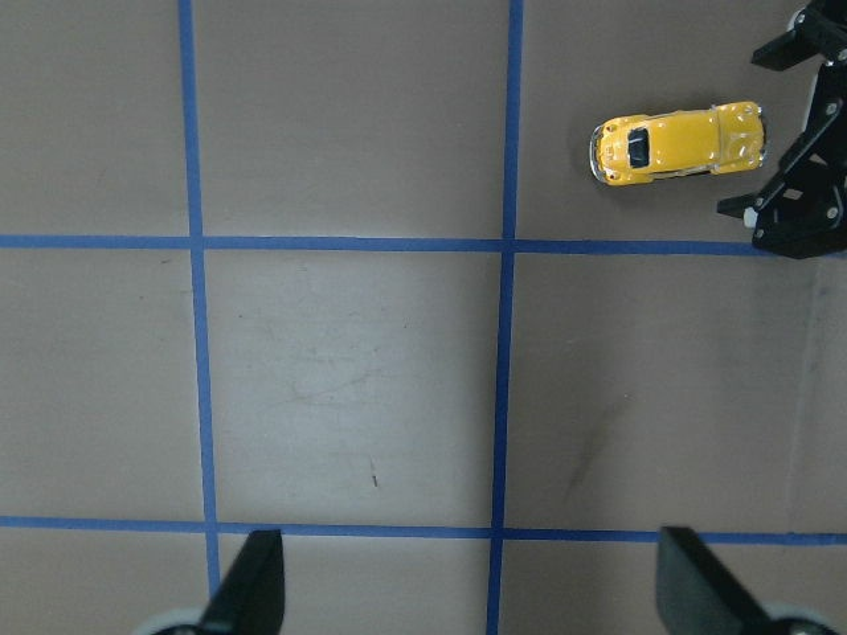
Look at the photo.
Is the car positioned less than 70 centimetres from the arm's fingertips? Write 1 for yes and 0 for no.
1
